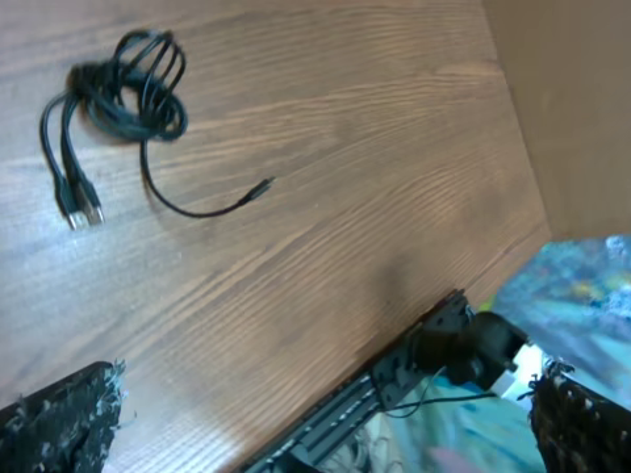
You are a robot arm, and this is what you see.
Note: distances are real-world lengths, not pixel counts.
The estimated distance from the spot at pixel [475, 40] to the spot at pixel [76, 92] is seventy-eight centimetres.
From the viewpoint of this photo, the spot at pixel [304, 410] is fifty-two centimetres away.
The spot at pixel [150, 196] appears at a camera distance of forty-five centimetres.
The spot at pixel [199, 153] and the spot at pixel [166, 281] are fifteen centimetres apart.
As the crow flies, the spot at pixel [150, 196] to the spot at pixel [304, 410] is thirty-one centimetres.
From the viewpoint of this photo, the spot at pixel [199, 153] is forty-eight centimetres away.
